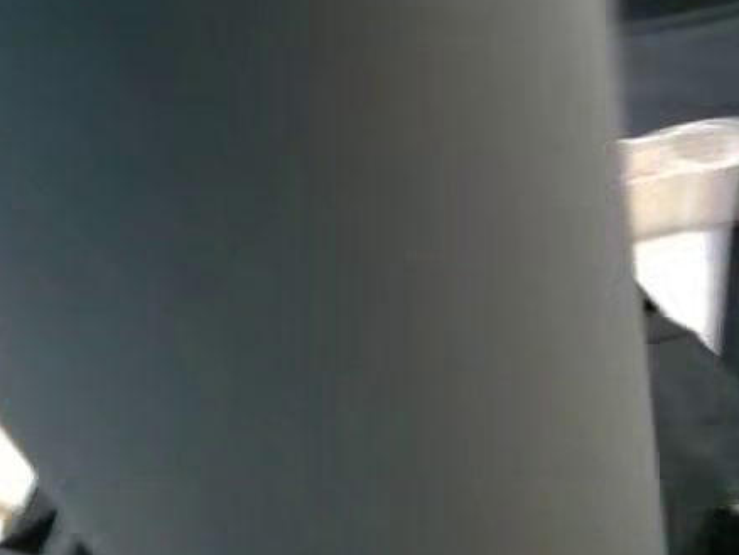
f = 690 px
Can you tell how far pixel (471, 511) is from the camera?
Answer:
0.049 metres
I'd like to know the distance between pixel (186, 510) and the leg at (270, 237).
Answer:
0.023 metres
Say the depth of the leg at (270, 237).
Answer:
0.037 metres
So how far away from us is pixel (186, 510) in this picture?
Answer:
0.048 metres
